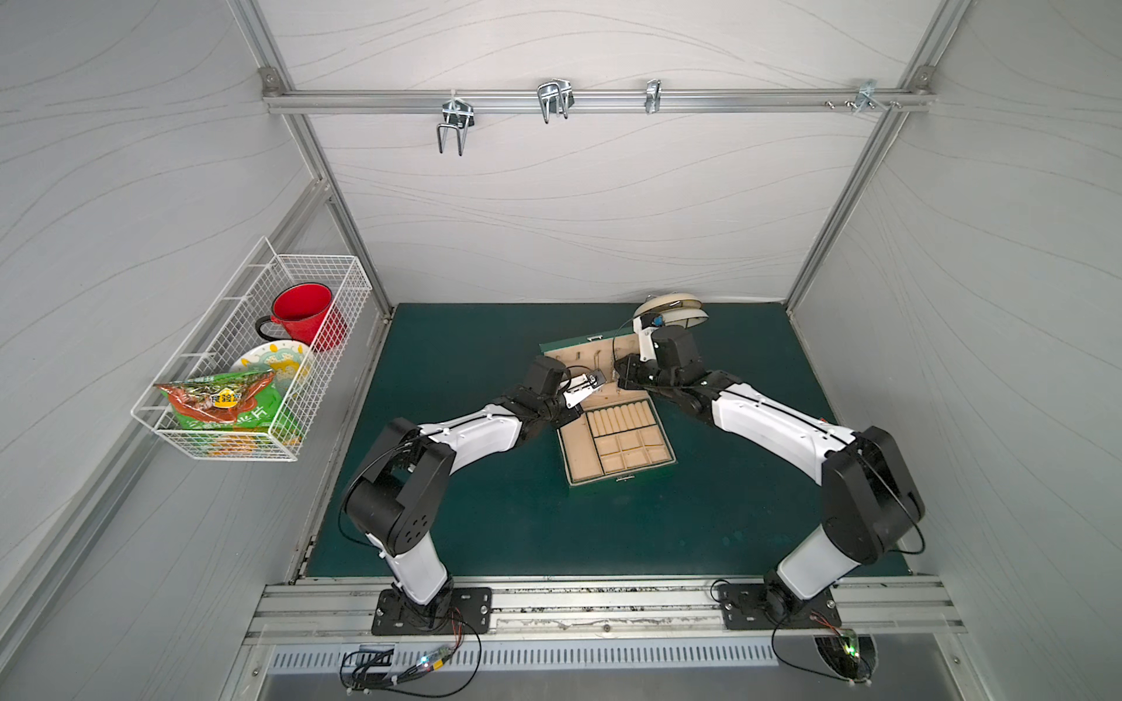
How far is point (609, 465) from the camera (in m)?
0.879
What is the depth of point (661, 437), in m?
0.920
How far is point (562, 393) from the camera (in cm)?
84.1
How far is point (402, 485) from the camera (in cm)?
50.6
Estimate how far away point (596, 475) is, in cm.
86.5
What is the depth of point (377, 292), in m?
1.188
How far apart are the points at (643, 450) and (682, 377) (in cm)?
27.7
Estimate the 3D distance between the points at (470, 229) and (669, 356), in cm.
63.7
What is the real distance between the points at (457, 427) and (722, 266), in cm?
90.4
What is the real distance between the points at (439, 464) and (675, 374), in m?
0.386
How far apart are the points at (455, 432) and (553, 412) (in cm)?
26.8
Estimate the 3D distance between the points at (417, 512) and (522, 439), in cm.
24.3
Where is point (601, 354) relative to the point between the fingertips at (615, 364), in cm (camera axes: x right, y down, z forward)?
-2.7, -2.0, 2.7
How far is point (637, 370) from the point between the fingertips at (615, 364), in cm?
10.5
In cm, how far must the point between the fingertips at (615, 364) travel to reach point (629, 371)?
10.9
